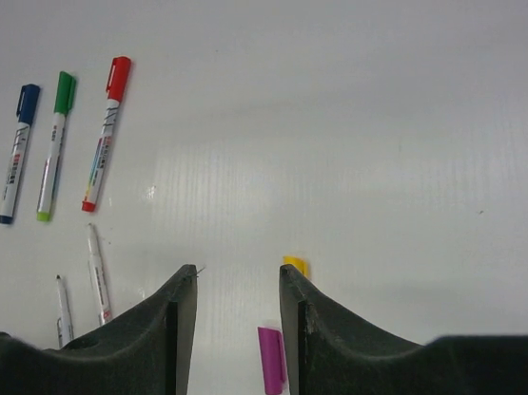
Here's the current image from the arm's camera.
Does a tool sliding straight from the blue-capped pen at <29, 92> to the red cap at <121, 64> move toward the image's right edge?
yes

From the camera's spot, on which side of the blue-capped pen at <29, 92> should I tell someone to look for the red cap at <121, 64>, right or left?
right

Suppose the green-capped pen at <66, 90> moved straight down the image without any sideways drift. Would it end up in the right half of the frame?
no

